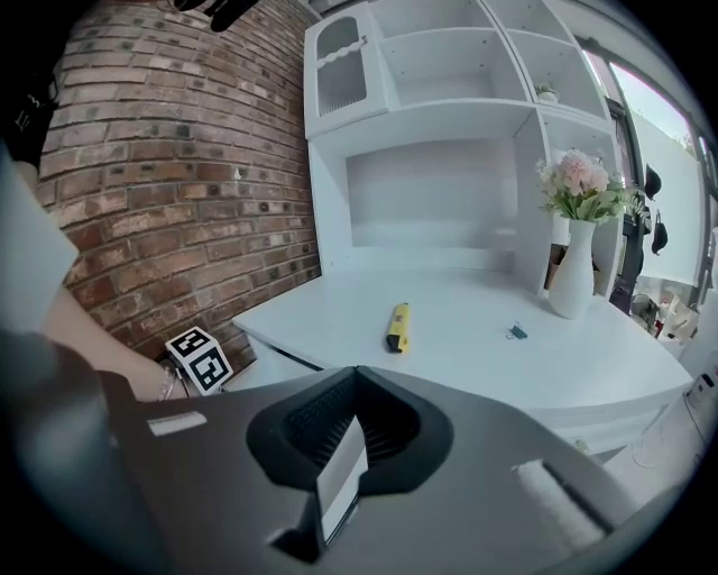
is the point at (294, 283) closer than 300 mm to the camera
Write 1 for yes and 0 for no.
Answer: 0
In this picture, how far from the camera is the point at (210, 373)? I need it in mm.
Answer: 184
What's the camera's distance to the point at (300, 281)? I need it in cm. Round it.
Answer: 72
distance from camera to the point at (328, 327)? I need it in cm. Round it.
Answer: 30
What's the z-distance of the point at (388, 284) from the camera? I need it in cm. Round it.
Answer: 50
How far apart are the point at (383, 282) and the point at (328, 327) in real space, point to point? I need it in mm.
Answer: 268
